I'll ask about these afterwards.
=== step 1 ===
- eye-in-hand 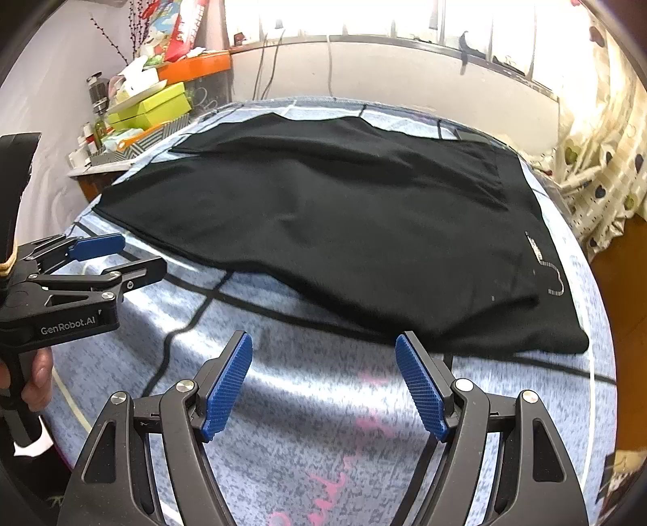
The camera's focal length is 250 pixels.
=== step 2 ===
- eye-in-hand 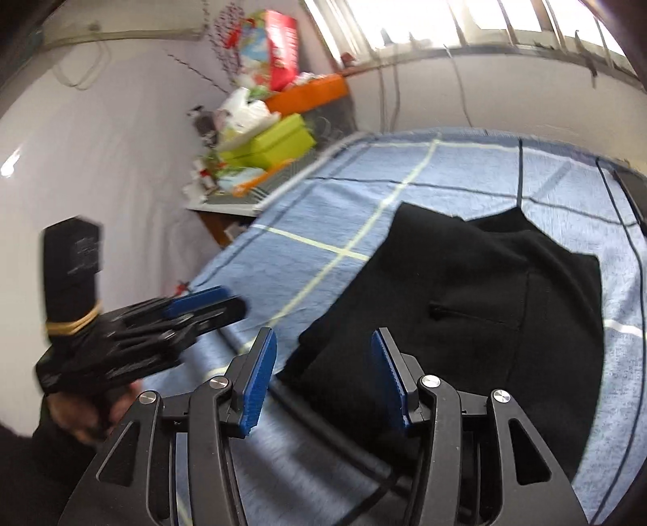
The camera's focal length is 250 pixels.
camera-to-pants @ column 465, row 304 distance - 14 cm
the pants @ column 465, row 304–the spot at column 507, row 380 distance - 6 cm
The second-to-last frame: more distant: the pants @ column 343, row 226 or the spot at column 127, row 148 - The spot at column 127, row 148
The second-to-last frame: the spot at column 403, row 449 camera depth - 10 cm
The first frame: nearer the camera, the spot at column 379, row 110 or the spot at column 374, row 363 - The spot at column 374, row 363
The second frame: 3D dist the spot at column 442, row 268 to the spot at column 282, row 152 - 52 cm
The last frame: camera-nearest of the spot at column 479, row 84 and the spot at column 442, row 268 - The spot at column 442, row 268
